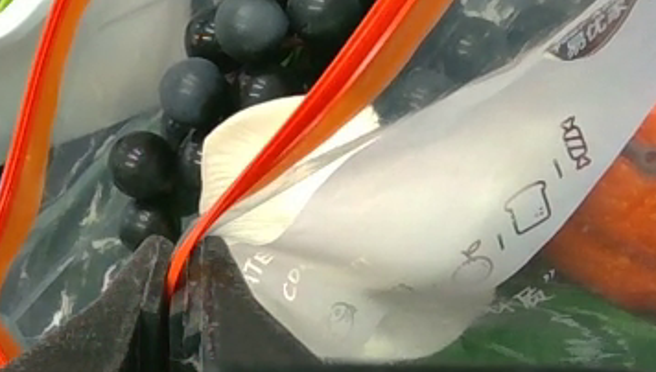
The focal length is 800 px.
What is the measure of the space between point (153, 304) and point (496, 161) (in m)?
0.069

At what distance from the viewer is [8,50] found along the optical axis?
388mm

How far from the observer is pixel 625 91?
0.528 feet

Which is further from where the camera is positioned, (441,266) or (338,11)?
(338,11)

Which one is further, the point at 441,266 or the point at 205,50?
the point at 205,50

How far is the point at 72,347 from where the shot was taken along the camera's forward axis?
0.091 meters

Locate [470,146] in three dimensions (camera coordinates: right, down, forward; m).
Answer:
(0.025, -0.007, 0.146)

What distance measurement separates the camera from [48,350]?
89mm

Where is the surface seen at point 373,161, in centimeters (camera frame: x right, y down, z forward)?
(0.7, -0.4, 14.1)

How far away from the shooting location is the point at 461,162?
0.479ft

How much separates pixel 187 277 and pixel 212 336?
1.21 inches

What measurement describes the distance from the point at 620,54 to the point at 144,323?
0.345ft

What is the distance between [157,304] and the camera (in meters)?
0.116

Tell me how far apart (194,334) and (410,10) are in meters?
0.067

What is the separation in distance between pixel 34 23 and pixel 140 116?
136 mm

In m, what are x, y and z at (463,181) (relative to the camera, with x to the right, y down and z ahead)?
(0.023, -0.001, 0.146)

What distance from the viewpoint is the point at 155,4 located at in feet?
1.522

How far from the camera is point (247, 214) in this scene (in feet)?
0.450

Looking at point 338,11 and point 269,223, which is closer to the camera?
point 269,223

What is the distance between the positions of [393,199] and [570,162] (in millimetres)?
37

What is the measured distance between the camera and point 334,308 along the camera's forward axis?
0.142m
